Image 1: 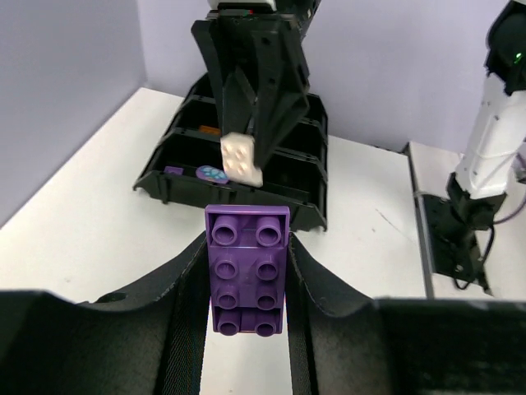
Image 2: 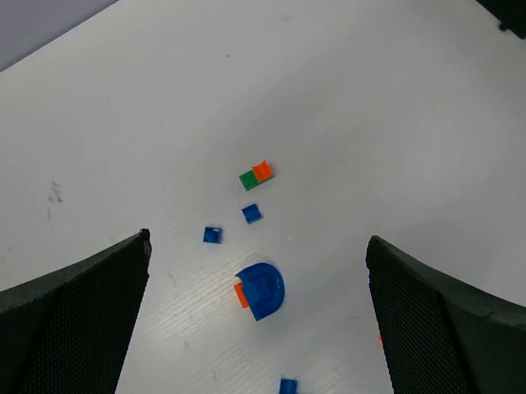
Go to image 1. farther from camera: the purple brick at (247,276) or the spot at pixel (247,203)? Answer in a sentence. Checking the purple brick at (247,276) against the spot at pixel (247,203), the farther from the camera turns out to be the spot at pixel (247,203).
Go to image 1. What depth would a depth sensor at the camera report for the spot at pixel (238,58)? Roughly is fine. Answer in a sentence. From the look of it, the spot at pixel (238,58) is 11 inches from the camera.
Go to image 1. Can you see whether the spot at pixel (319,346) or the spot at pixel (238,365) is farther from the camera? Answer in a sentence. Of the spot at pixel (319,346) and the spot at pixel (238,365), the one with the larger depth is the spot at pixel (238,365).
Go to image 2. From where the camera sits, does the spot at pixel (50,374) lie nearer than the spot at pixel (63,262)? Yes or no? Yes
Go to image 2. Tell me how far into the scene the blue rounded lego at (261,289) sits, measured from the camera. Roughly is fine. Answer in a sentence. The z-distance from the camera to the blue rounded lego at (261,289) is 13 inches.
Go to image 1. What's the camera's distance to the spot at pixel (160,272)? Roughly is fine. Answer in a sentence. Looking through the camera, the spot at pixel (160,272) is about 4 inches away.
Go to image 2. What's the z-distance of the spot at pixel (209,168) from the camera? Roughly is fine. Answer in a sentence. The spot at pixel (209,168) is at a depth of 16 inches.
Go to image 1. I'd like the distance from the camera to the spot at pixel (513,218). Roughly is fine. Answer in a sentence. The camera is separated from the spot at pixel (513,218) by 28 inches.
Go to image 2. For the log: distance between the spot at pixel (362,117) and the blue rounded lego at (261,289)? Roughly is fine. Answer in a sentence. The estimated distance from the blue rounded lego at (261,289) to the spot at pixel (362,117) is 8 inches.
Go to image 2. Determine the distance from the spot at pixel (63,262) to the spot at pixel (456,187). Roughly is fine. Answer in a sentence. Taking depth into account, the spot at pixel (63,262) and the spot at pixel (456,187) are 16 inches apart.
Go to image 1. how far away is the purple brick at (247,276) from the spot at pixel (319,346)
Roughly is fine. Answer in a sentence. Measured point to point, the spot at pixel (319,346) and the purple brick at (247,276) are 3 inches apart.
